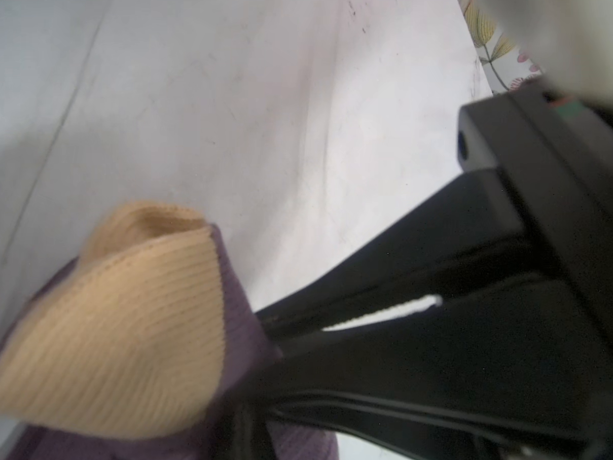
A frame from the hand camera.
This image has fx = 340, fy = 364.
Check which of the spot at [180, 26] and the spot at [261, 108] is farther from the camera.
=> spot at [261, 108]
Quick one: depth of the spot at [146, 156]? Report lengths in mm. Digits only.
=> 117
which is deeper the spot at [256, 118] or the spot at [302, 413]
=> spot at [256, 118]
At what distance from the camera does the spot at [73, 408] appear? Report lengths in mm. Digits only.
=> 54
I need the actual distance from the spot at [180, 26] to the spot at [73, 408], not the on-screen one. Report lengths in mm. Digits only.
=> 138
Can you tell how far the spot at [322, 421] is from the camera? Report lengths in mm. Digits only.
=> 95
